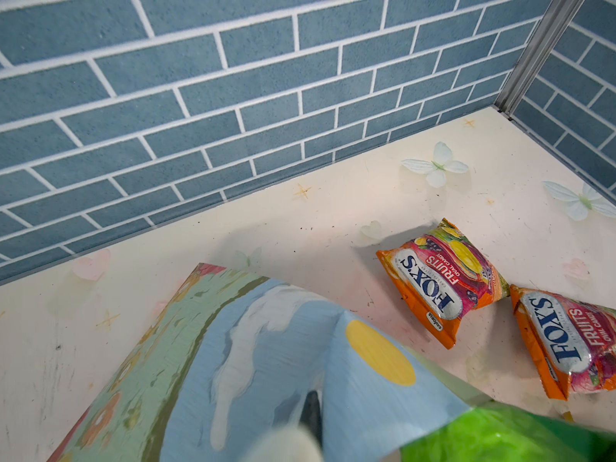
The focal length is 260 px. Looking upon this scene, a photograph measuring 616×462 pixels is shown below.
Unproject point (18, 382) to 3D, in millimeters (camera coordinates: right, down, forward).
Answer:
(-353, 172, 320)

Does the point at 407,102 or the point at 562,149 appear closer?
the point at 407,102

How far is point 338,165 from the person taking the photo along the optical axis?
489 millimetres

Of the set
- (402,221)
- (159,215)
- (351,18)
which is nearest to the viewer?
(351,18)

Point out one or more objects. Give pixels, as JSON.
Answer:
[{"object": "green packet", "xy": [521, 436]}]

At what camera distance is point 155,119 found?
34.2 cm

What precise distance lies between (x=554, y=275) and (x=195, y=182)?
1.831 ft

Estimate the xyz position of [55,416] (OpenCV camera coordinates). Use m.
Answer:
(-0.291, 0.200, 0.297)

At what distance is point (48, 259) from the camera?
1.393 feet

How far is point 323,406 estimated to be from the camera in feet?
0.241

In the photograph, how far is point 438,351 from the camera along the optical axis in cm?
30.7

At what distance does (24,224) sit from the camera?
37.1cm

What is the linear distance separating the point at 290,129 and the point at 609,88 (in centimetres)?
55.3

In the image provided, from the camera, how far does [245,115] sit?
1.259 feet

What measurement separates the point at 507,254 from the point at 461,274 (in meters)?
0.134

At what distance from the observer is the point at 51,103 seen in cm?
29.3

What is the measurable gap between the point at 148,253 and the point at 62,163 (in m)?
0.140

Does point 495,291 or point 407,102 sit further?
point 407,102
